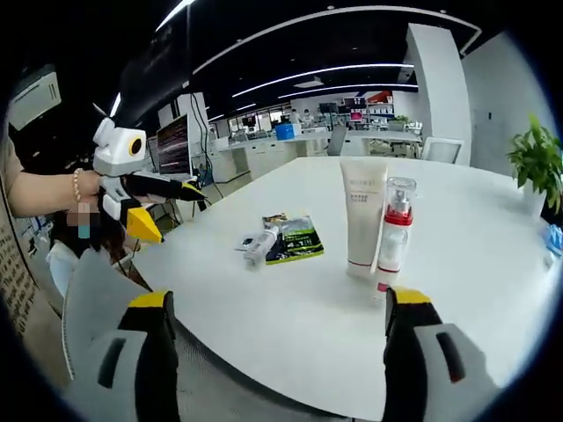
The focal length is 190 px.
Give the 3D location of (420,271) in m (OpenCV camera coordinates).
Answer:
(0.244, 0.105, 0.239)

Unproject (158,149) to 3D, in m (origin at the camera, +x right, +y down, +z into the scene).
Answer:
(-0.583, -0.300, 0.723)

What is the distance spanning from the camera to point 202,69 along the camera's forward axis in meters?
2.886

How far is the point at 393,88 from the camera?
431.3 centimetres

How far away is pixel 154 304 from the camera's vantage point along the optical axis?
0.074m

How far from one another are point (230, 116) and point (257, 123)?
969 mm

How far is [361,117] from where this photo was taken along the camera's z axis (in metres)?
4.171

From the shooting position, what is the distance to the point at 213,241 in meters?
0.461

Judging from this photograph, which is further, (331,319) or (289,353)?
(331,319)

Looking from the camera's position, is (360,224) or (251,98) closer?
(360,224)

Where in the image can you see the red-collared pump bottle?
(393, 233)

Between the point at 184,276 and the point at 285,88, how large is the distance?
246.28 inches

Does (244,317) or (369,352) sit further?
(244,317)

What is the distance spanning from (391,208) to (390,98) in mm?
6840

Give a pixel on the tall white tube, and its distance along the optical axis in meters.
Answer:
(363, 214), 0.223 meters

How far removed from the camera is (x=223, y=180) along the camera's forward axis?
3.855 metres

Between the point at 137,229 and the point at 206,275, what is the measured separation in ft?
0.778

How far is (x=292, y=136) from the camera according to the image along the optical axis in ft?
9.372

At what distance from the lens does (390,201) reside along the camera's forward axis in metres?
0.197
